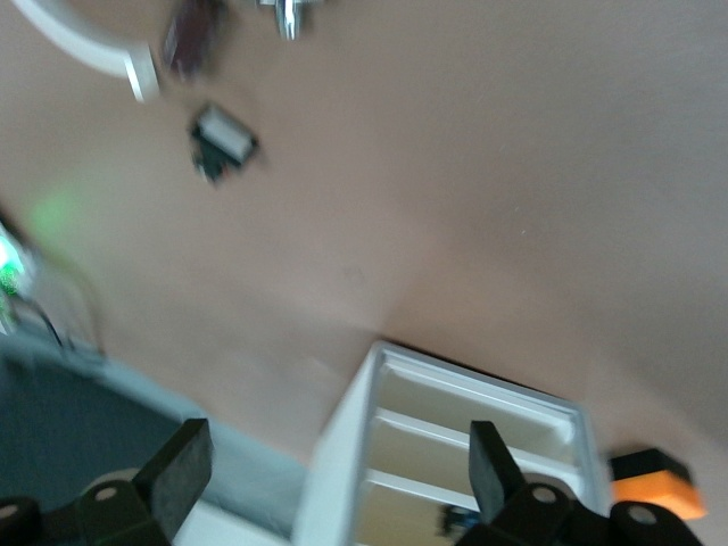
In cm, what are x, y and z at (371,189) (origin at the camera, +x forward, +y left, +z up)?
(38.8, -0.3, 7.8)

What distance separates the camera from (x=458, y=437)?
0.49m

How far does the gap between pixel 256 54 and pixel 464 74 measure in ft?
0.50

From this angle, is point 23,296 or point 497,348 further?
point 23,296

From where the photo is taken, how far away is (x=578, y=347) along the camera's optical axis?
480 millimetres

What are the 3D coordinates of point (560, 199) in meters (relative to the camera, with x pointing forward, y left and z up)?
(0.357, -0.157, 0.064)

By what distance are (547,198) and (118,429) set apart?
86.2 cm

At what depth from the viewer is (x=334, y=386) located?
0.65 metres

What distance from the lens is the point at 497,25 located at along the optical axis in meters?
0.28

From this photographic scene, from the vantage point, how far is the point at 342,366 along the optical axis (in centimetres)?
60.6

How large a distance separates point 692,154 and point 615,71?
0.09 meters

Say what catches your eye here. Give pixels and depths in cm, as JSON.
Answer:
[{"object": "cabinet", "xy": [455, 454], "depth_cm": 49.0}]

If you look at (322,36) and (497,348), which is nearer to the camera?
(322,36)

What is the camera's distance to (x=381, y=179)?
37.8cm

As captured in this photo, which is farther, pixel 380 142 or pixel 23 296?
pixel 23 296

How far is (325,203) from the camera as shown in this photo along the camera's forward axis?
1.341 ft

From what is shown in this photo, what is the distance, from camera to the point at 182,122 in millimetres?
378

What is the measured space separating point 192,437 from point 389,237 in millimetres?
308
